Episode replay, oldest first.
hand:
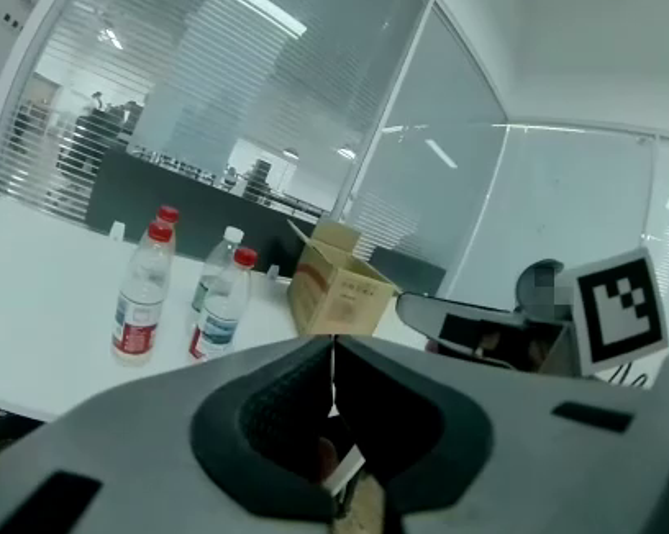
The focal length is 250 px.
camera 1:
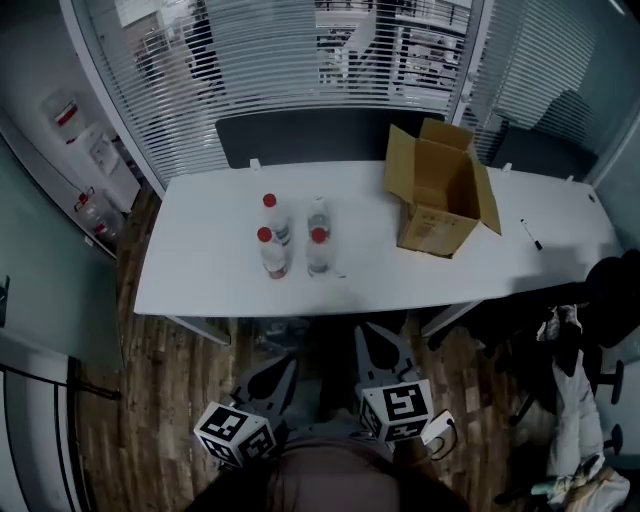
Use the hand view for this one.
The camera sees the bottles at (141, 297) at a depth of 276 millimeters.
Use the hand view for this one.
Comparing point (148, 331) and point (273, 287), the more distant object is point (273, 287).
